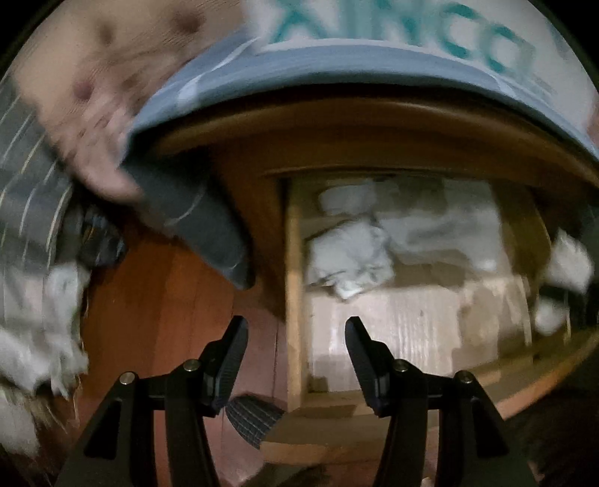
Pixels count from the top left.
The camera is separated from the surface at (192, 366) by 2.9 inches.
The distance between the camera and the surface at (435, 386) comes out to 2.5 inches.
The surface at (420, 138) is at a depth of 4.7 inches.
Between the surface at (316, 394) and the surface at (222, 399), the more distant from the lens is the surface at (316, 394).
